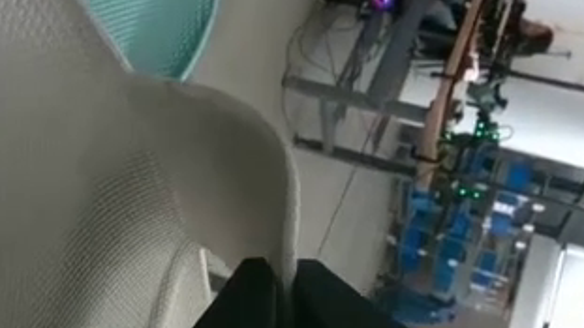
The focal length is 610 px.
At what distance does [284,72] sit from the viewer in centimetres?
325.5

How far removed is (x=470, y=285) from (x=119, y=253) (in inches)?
202.25

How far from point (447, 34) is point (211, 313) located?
3707 mm

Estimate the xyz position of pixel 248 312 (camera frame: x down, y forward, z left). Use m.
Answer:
(0.020, 0.082, 0.006)

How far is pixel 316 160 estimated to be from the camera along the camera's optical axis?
12.823 feet

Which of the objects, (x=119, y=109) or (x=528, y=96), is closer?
(x=119, y=109)

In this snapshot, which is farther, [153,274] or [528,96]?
[528,96]

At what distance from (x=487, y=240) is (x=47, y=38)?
5.115m

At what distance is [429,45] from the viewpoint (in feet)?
11.691

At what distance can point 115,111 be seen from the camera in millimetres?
152

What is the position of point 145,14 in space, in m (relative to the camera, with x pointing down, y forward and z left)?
(-0.041, 0.166, 0.041)

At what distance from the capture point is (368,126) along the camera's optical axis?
3684 millimetres

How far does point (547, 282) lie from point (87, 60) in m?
5.061

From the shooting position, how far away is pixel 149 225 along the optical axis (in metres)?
0.157

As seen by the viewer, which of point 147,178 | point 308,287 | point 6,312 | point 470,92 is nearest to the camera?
point 308,287

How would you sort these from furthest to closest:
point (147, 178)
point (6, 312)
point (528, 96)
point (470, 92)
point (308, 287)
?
point (528, 96)
point (470, 92)
point (147, 178)
point (6, 312)
point (308, 287)

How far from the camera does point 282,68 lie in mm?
3209

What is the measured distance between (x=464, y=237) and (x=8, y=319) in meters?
5.115

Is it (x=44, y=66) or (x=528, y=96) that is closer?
(x=44, y=66)

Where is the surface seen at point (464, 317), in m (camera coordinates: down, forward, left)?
(1.230, 4.960, -1.364)

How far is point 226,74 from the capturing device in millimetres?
2611

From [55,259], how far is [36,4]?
0.061 meters

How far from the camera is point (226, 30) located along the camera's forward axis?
250.3cm
